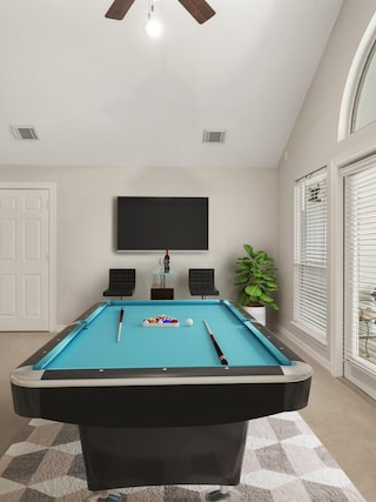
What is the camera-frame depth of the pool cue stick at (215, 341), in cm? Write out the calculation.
Opposite edges: (205, 320), (226, 366)
Real span across the view ≈ 25.0 cm
Span in the image = √((226 - 205)² + (366 - 320)²) = 51 px
Focal length ≈ 360 px
Distance = focal length × real span / span in the image = 360 × 25.0 / 51 = 176.5 cm
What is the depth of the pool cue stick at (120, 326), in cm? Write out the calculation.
Opposite edges: (122, 307), (118, 342)
Real span across the view ≈ 21.0 cm
Span in the image = √((122 - 118)² + (342 - 307)²) = 35 px
Distance = focal length × real span / span in the image = 360 × 21.0 / 35 = 216.0 cm
